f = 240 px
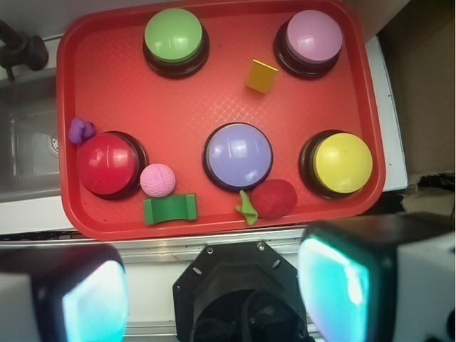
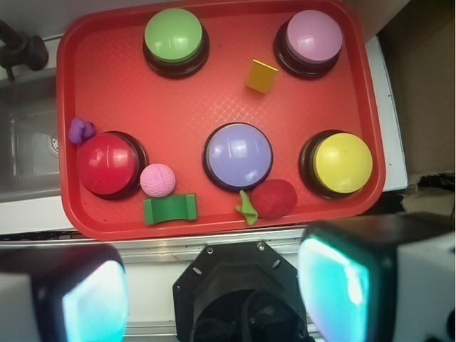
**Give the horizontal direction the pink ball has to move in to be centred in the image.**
right

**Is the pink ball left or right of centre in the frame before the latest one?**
left

